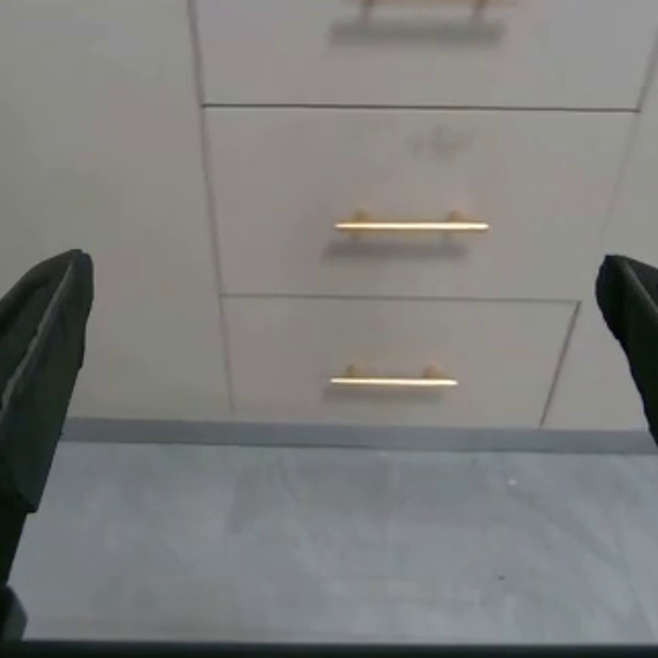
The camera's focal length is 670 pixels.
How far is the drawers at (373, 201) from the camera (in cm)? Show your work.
Actual size ≈ 38.2 cm
Opposite edges: (217, 198), (606, 207)
Size in pixels = sqrt((606 - 217)^2 + (207 - 198)^2) = 389 px
Distance = focal length * actual size / size in pixels = 670 * 38.2 / 389 = 65.8 cm
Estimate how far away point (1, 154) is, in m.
0.648
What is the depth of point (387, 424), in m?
0.851
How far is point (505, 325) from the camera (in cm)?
74.1
